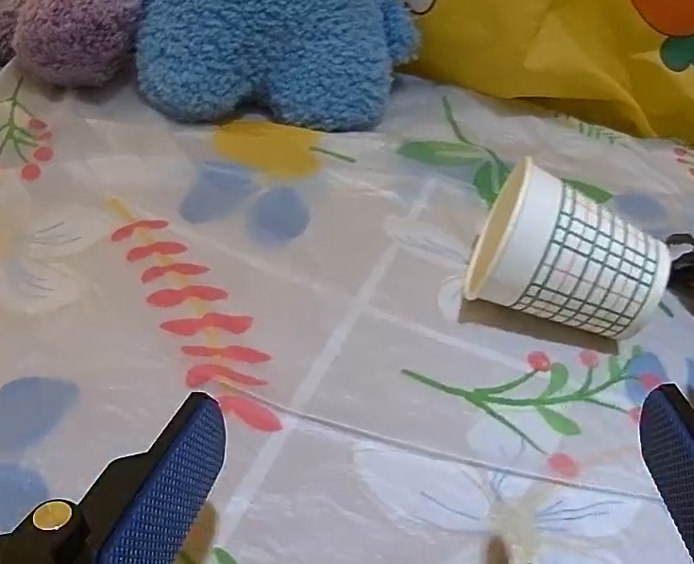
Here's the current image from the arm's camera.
(1) Any grid-printed paper cup in view?
Solution: Yes
(2) How far away does point (28, 160) sit from the point where this was shot?
Solution: 26.6 cm
(3) Report the depth value at point (195, 104).
Solution: 31.9 cm
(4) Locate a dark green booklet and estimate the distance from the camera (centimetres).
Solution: No dark green booklet in this image
(5) Is a blue plush toy in the frame?
Solution: Yes
